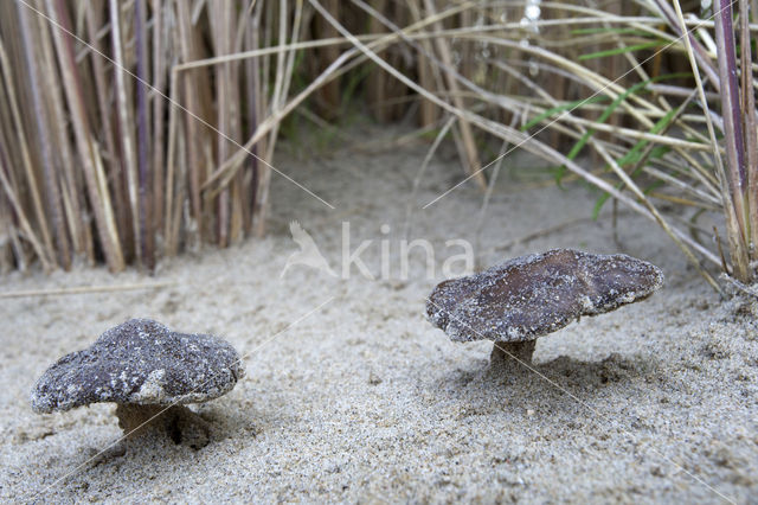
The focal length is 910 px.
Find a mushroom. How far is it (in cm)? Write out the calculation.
Pixel: (538, 296)
Edge pixels: (431, 320), (659, 270)
Span in pixels = sqrt((659 - 431)^2 + (320 - 270)^2) = 233 px
Actual span ≈ 5.3 cm
Depth = focal length * actual span / span in pixels = 910 * 5.3 / 233 = 20.7 cm
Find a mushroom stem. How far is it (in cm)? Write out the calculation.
Pixel: (165, 421)
Edge pixels: (116, 413), (210, 432)
Span in pixels = sqrt((210 - 116)^2 + (432 - 413)^2) = 96 px
Actual span ≈ 2.3 cm
Depth = focal length * actual span / span in pixels = 910 * 2.3 / 96 = 21.8 cm
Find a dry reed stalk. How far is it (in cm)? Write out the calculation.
Pixel: (107, 127)
Edge pixels: (90, 8), (126, 245)
Span in pixels = sqrt((126 - 90)^2 + (245 - 8)^2) = 240 px
Actual span ≈ 8.3 cm
Depth = focal length * actual span / span in pixels = 910 * 8.3 / 240 = 31.5 cm
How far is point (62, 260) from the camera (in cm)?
32.3
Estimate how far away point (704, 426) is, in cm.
19.4
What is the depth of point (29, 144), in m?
0.32
